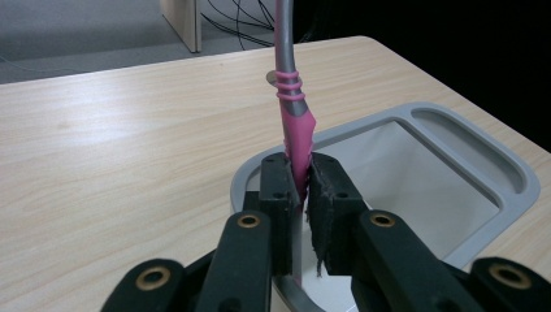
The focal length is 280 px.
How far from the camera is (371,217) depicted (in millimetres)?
70

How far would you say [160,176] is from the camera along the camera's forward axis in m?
0.240

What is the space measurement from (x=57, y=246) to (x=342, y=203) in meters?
0.205

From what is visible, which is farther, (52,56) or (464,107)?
(52,56)

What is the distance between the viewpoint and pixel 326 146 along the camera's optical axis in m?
0.145

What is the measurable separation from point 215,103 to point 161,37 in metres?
1.691

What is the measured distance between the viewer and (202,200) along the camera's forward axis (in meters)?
0.231

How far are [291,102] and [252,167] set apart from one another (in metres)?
0.025

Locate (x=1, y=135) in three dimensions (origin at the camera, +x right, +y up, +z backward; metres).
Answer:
(-0.236, 0.018, -0.241)

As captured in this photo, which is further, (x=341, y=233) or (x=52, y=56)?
(x=52, y=56)

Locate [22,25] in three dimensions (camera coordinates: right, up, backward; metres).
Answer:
(-1.402, 0.726, -1.557)

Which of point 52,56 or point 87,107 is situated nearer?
point 87,107

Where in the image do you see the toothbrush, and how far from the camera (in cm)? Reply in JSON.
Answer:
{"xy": [295, 130], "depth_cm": 9.3}

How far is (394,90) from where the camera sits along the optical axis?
41.4cm

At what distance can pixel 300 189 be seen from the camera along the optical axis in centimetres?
9.7

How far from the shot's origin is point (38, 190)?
213mm

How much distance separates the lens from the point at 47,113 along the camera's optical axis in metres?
0.268

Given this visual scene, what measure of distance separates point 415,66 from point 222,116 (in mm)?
364
